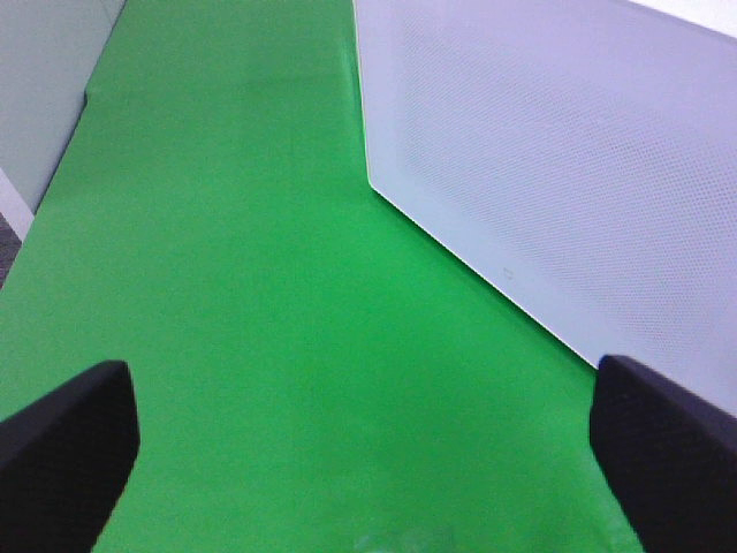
Operator: Would you say the surface at x=410, y=343 or the surface at x=212, y=490 is farther from the camera?
Robot: surface at x=410, y=343
Operator: Give the depth of the surface at x=686, y=55 relative to the camera. In inches, please. Leave out the unit.
Robot: 9.8
Operator: closer to camera: the surface at x=549, y=32 or the surface at x=245, y=232?
Robot: surface at x=549, y=32
Operator: What depth does the camera see the surface at x=45, y=479 at? In inches, please. Leave out the unit.
Robot: 3.5
